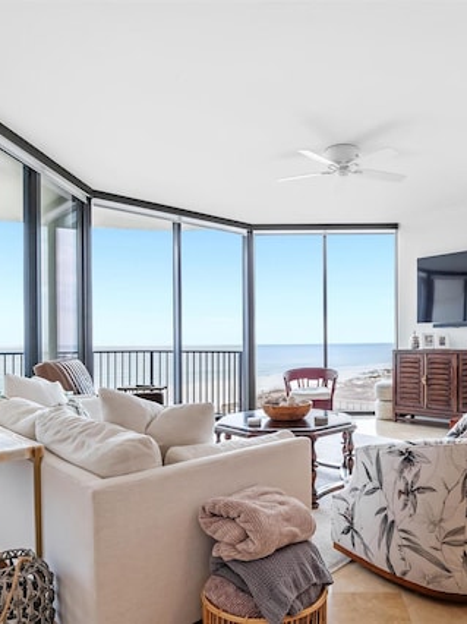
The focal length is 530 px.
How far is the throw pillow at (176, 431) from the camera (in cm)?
217.8
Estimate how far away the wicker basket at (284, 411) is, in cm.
381.6
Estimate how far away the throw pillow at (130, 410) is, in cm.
219.3
